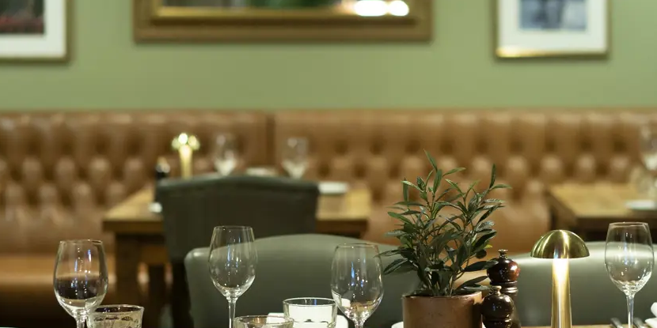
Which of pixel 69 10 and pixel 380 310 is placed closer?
pixel 380 310

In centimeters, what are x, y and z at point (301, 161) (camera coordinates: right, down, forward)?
(-11, -1, 498)

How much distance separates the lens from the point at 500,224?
5.85 meters

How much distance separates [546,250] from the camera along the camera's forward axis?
6.83ft

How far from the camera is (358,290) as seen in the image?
2.04 metres

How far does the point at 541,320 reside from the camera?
2.66 meters

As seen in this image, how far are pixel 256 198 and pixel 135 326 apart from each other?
174cm

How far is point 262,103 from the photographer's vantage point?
19.9ft

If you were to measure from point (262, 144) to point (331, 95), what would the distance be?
0.44 meters

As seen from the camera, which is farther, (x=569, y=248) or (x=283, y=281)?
(x=283, y=281)

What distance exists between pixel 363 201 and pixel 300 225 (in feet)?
2.51

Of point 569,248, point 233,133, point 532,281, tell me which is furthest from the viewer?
point 233,133

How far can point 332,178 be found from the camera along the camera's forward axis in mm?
5946

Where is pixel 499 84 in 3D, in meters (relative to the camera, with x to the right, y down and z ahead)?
(0.87, -0.41, 6.05)

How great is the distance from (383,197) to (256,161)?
2.16 feet

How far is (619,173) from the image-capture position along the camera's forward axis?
592 cm

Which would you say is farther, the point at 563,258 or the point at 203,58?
the point at 203,58

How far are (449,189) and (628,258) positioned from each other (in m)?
0.35

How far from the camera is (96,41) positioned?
6.04 metres

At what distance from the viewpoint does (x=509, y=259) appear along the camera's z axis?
221 centimetres

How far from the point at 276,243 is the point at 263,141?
10.4 ft

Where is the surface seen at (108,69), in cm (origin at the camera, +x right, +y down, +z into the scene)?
(-111, -48, 606)

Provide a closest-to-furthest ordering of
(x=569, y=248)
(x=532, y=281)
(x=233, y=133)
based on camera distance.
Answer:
1. (x=569, y=248)
2. (x=532, y=281)
3. (x=233, y=133)
